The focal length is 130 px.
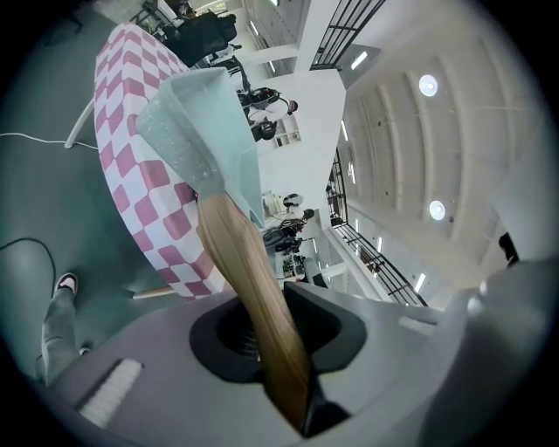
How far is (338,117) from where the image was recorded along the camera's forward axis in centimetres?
298.0

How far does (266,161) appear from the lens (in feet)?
11.308

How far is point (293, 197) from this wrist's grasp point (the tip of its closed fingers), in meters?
3.949

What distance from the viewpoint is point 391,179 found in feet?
16.734

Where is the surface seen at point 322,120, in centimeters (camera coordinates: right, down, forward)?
(127.8, -281.2, 302.0)

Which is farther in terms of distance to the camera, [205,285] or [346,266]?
[346,266]

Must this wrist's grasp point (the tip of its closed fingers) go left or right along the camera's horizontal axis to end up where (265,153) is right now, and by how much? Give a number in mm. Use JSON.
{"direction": "left", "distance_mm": 320}

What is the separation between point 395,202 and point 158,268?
8.096m

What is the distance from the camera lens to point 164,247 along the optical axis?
0.311 meters

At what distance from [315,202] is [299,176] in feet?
3.343

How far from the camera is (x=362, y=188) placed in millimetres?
7620

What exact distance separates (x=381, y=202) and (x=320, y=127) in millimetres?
5824

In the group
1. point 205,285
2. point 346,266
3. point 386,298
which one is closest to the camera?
point 205,285

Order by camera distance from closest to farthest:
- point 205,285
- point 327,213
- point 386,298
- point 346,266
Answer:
point 205,285, point 386,298, point 346,266, point 327,213

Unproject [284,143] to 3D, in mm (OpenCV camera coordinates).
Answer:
(204, -2083, 3189)

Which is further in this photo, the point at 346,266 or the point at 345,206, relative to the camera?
the point at 345,206

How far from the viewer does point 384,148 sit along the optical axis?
190.03 inches

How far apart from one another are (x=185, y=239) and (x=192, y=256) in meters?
0.052

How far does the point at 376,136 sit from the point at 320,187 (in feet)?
16.335

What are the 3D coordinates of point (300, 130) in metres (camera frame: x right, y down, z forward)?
(0.656, -2.478, 3.114)

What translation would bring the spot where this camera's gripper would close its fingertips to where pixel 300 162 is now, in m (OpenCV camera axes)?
(0.676, -1.728, 3.391)

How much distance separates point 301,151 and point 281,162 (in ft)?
2.120

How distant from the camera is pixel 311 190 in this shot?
3914 millimetres

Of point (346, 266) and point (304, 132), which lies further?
point (346, 266)

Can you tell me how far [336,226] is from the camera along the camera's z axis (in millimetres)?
6246

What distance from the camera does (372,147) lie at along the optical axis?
5526 mm

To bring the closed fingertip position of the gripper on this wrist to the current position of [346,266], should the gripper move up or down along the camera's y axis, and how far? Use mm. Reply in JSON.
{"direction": "down", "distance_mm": 1459}
